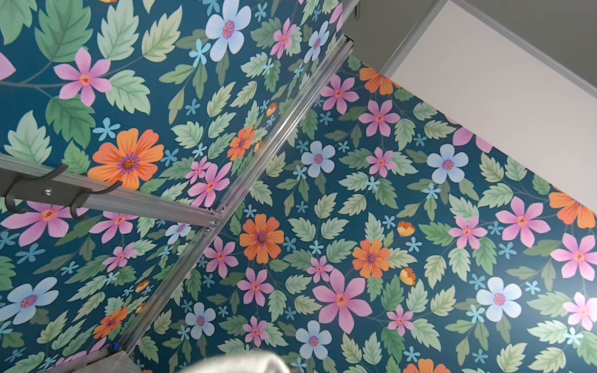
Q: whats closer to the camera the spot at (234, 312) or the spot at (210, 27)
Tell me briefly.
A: The spot at (210, 27), by the look of it.
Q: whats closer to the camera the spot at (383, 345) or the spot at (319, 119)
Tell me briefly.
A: The spot at (383, 345), by the look of it.
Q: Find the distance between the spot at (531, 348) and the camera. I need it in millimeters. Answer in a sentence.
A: That's 622 millimetres.
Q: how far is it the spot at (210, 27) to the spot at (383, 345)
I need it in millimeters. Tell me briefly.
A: Straight line: 679 millimetres.
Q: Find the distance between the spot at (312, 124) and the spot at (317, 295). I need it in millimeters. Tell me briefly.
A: Around 405 millimetres, point to point.
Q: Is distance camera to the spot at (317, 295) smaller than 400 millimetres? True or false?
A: False.
